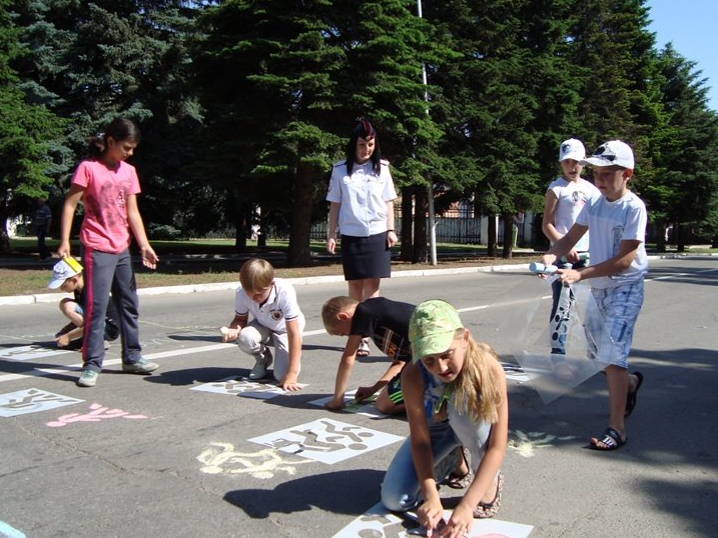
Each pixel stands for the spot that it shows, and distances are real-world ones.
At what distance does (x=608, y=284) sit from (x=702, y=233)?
148 ft

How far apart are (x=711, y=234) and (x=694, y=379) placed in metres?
44.0

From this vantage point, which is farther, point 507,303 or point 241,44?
point 241,44

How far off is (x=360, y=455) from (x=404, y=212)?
24.1m

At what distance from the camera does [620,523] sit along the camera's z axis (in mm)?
3226

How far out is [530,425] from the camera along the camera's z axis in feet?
15.7

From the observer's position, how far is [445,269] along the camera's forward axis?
21152mm

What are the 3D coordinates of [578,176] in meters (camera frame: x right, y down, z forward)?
(1.89, -0.80, 6.17)

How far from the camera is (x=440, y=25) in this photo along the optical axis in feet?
79.3

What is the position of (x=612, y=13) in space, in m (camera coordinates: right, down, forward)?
(12.42, -12.53, 35.18)

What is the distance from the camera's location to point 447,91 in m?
25.4

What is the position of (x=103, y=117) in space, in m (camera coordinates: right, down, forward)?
(-9.19, -5.45, 25.94)

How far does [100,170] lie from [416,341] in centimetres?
380

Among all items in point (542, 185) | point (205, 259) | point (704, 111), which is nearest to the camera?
point (205, 259)

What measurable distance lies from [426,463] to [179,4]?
29.0m

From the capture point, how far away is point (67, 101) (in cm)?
2579

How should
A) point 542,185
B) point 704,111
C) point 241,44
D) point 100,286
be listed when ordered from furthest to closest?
point 704,111
point 542,185
point 241,44
point 100,286

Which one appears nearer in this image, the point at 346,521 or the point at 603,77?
the point at 346,521

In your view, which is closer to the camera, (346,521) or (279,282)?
(346,521)

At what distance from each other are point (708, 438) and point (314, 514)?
2784mm

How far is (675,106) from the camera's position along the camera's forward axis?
4495 centimetres

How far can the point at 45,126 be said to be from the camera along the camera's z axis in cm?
1846

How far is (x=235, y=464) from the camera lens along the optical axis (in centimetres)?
388
